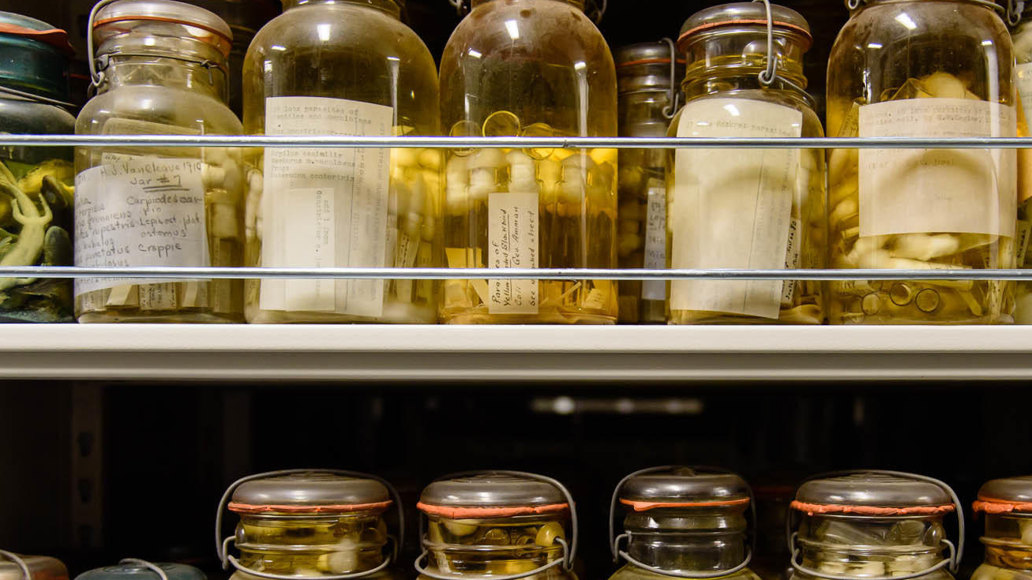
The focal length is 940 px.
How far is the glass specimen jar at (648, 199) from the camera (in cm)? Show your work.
Opposite edges: (645, 43), (649, 322)
Actual size ≈ 23.0 cm
Size in pixels = √((649 − 645)² + (322 − 43)²) = 279 px
Distance from the camera = focal length × actual size ÷ size in pixels = 940 × 23.0 ÷ 279 = 77.5 cm
